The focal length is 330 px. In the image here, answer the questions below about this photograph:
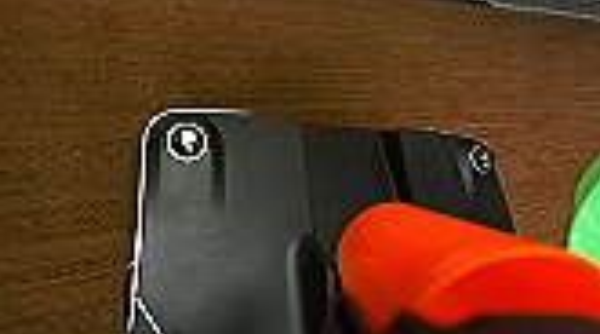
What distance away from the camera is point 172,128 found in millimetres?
452

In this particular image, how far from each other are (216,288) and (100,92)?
34.5 centimetres

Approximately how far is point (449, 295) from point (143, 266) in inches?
14.25

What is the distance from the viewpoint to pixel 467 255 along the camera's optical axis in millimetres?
113

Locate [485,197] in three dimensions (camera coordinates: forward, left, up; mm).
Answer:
(633, -355, -59)

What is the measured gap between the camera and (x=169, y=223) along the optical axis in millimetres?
417

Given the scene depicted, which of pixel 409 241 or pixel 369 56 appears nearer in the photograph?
pixel 409 241

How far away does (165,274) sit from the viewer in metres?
0.399

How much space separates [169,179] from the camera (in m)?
0.431

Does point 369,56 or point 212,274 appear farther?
point 369,56

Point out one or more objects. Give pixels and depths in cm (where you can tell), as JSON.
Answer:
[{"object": "orange bowl", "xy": [449, 270], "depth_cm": 11.1}, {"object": "green bowl", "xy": [590, 216]}]

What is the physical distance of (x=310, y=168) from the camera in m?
0.565

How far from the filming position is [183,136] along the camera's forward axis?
0.450 m

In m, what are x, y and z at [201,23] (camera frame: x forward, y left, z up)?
(0.716, 0.213, 0.312)

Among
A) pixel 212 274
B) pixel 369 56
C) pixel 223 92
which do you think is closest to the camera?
pixel 212 274

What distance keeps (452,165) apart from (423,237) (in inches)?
21.67

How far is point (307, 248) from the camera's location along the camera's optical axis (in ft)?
1.486

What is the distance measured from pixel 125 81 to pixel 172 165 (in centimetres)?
18.7
